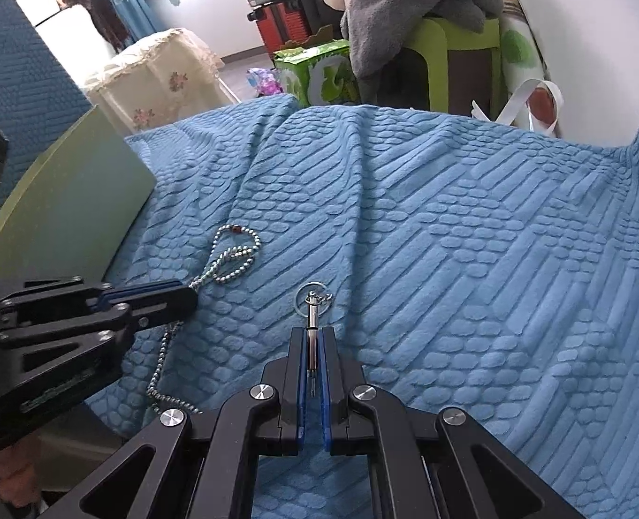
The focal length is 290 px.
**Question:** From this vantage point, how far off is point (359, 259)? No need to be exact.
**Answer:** About 16 centimetres.

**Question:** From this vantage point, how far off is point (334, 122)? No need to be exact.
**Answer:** About 23 centimetres.

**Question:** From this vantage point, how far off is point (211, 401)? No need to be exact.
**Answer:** About 13 centimetres.

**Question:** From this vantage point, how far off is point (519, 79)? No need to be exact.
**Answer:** About 39 centimetres.

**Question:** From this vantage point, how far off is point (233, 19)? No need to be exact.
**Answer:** About 151 centimetres.

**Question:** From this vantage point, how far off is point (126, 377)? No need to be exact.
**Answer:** About 14 centimetres.

